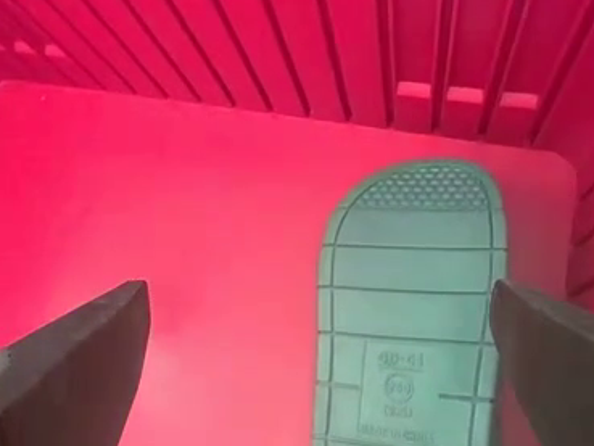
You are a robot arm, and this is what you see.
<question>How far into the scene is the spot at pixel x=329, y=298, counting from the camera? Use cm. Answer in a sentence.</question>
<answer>The spot at pixel x=329, y=298 has a depth from the camera of 28.7 cm.</answer>
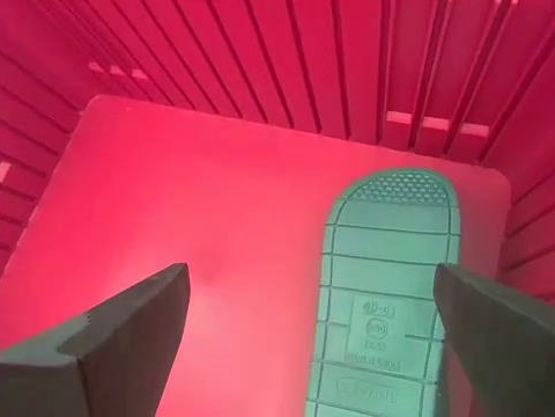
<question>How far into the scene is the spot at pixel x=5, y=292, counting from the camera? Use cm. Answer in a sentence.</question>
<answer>The spot at pixel x=5, y=292 has a depth from the camera of 44.4 cm.</answer>
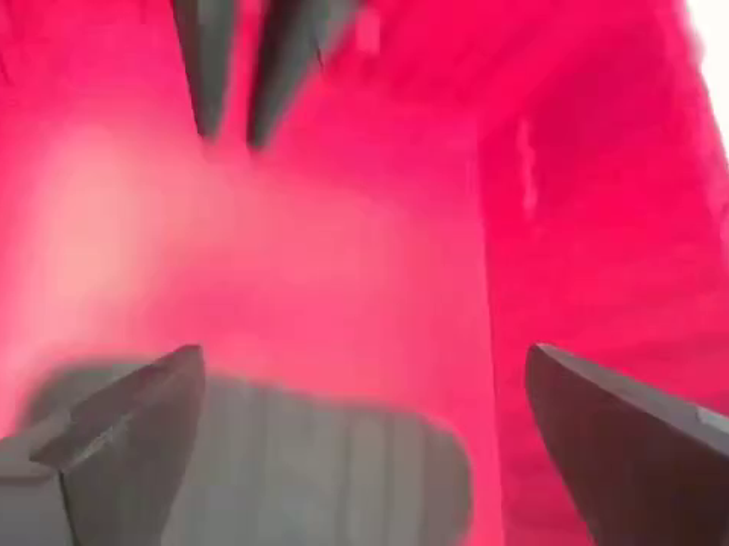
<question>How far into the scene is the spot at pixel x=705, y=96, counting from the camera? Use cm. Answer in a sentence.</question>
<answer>The spot at pixel x=705, y=96 has a depth from the camera of 30.1 cm.</answer>
